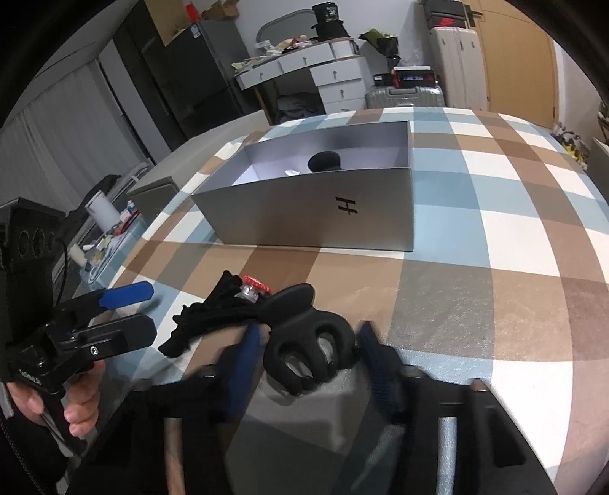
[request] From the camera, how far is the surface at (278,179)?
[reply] 142 mm
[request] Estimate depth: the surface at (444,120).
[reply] 297 mm
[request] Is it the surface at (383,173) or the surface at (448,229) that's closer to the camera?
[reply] the surface at (383,173)
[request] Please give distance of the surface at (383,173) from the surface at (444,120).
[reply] 327 mm
